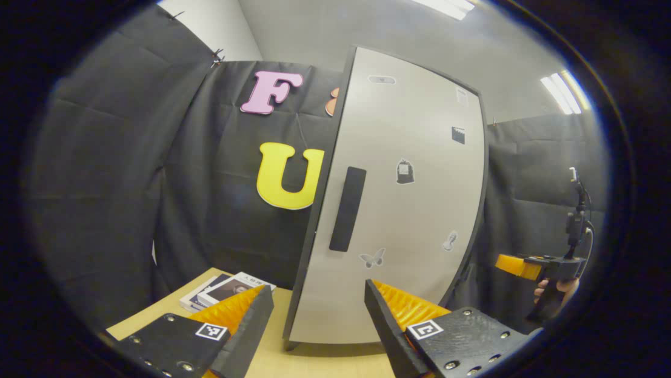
d_depth(the surface at (280,62), the surface at (326,320)): 57.9 centimeters
point-to-point distance the cabinet @ (397,213)–the surface at (450,105): 33.8 centimeters
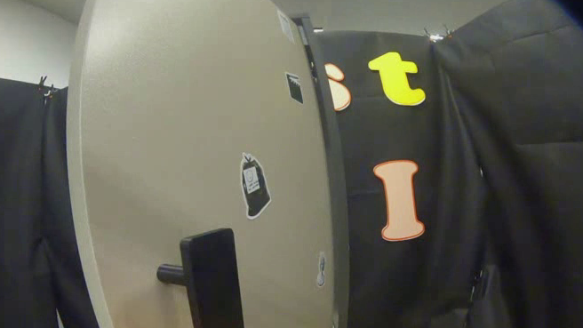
d_depth(the surface at (357,237), the black door handle @ (213,320)): 80.4 centimeters
point-to-point distance the black door handle @ (213,320)–the surface at (371,103): 101.9 centimeters
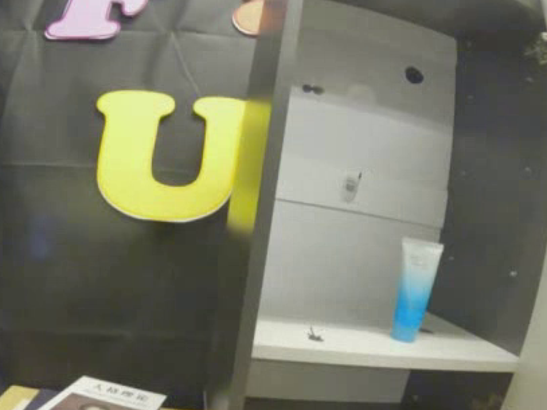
d_depth(the surface at (137,117), the cabinet @ (375,219)): 14.4 centimeters
point-to-point distance the cabinet @ (375,219)–the blue tube @ (415,289): 25.9 centimeters
